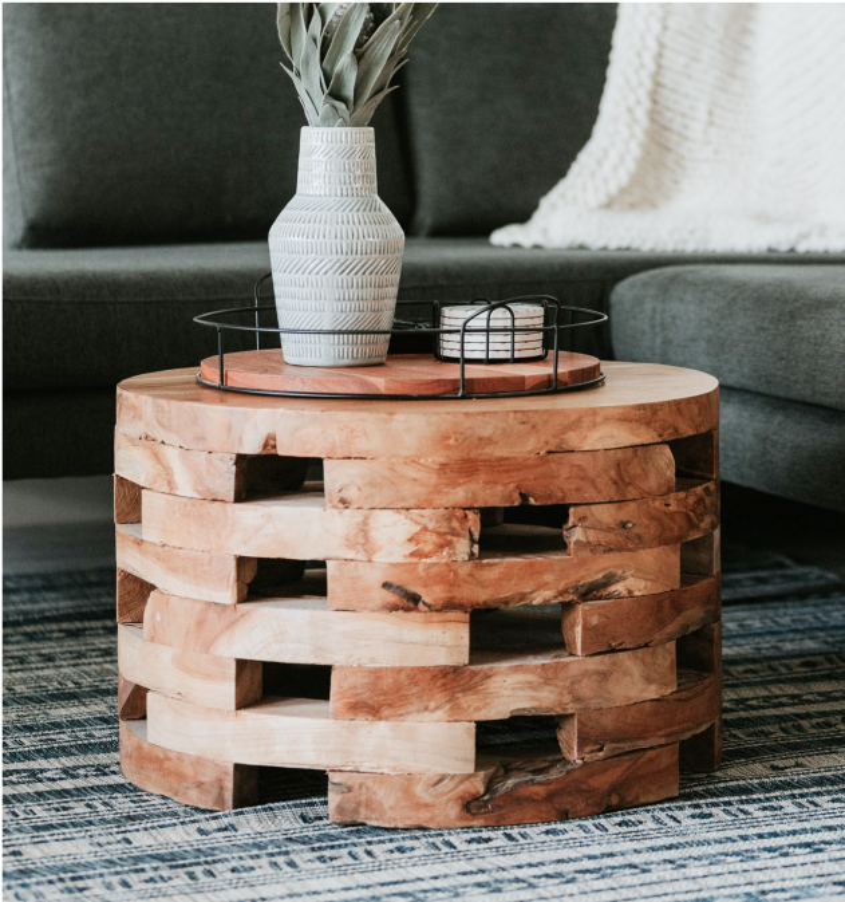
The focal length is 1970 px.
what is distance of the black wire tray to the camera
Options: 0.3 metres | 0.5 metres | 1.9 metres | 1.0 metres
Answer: 1.9 metres
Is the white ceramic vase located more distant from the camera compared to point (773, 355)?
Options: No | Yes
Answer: No
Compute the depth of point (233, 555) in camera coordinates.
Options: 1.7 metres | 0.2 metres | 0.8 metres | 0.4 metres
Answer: 1.7 metres
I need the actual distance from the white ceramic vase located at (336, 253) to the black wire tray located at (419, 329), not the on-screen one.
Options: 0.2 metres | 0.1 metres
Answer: 0.1 metres
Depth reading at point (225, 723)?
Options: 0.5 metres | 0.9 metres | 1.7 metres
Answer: 1.7 metres
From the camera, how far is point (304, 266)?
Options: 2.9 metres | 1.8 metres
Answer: 1.8 metres
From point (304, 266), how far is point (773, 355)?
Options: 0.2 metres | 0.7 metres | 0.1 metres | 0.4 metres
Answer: 0.7 metres
